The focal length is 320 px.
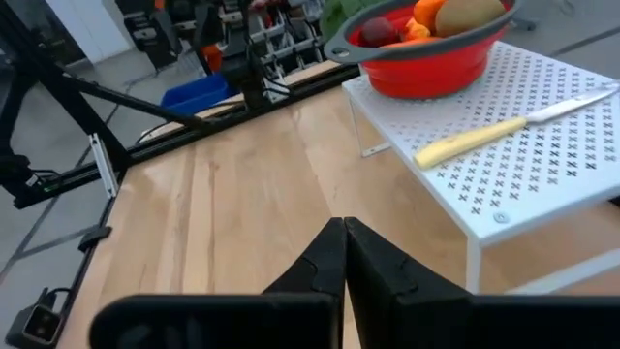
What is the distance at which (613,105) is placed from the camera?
0.278 meters

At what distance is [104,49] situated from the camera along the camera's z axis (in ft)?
15.468

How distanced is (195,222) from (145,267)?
3.94 inches

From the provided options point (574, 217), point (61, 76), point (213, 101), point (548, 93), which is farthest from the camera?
point (213, 101)

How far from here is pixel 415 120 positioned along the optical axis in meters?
0.344

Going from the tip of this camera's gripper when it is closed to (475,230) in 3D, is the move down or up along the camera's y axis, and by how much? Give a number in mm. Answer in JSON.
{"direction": "down", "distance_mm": 21}

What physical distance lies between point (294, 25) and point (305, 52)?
8.03 inches

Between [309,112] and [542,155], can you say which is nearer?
[542,155]

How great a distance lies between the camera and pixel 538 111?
0.294m

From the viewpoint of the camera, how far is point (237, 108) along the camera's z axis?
792 millimetres

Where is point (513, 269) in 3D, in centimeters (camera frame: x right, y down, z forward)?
(21.5, 10.1, 32.8)

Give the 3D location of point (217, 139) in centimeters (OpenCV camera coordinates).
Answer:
(-22.5, -8.6, 74.3)

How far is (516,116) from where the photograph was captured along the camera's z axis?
30.3cm

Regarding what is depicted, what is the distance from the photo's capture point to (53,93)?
0.624 meters

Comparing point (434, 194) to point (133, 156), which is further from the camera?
point (133, 156)

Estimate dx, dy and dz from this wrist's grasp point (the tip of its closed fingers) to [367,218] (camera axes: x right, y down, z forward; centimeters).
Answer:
(6.7, 4.2, 32.7)

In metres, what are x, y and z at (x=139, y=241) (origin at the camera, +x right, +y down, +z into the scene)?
(-0.299, 0.116, 0.538)

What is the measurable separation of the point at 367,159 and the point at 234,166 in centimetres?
27.0

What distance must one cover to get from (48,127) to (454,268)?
464.8 cm

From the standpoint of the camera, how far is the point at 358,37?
15.91 inches

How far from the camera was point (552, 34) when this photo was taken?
97.47 inches

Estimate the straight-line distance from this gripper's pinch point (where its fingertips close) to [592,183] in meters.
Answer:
0.226

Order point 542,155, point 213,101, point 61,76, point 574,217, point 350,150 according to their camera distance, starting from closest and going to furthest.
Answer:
point 542,155, point 574,217, point 350,150, point 61,76, point 213,101

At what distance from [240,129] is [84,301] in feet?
1.466

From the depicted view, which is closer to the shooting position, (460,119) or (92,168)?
(460,119)

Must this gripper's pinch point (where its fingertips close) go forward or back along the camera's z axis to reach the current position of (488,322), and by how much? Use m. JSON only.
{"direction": "back", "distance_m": 0.075}

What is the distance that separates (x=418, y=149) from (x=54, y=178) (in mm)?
886
